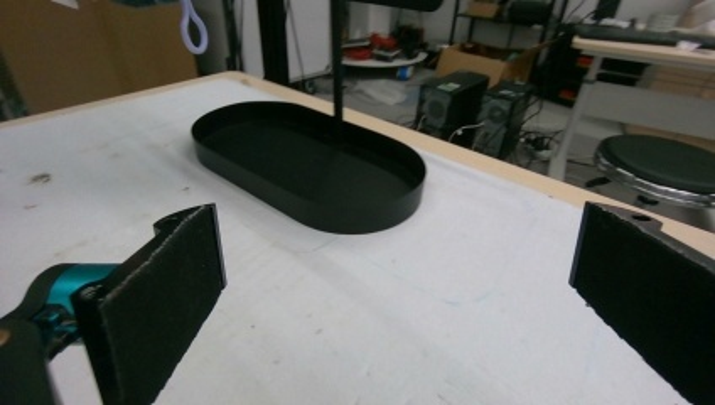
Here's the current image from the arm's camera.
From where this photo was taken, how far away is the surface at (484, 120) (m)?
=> 1.679
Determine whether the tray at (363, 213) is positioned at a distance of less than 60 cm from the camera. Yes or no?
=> yes
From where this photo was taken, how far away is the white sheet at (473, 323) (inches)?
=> 10.0
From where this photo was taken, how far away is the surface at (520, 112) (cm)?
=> 169.9
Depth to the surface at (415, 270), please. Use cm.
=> 29.3
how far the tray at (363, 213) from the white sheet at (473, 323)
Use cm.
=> 12.2
